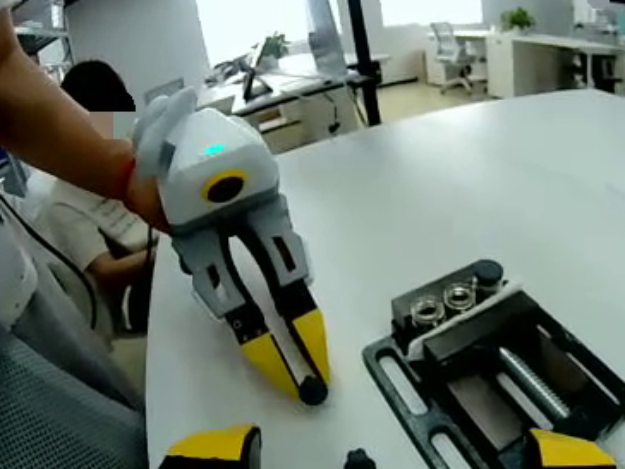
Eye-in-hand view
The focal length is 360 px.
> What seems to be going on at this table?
Someone is using hand-held grippers to handle a small dark part near a vise.
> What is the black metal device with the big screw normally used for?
Clamping a workpiece firmly in place.
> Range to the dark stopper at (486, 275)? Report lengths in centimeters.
20.4
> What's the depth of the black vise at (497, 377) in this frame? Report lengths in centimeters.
18.7
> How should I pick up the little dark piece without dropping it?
Pinch it gently between the fingertips.
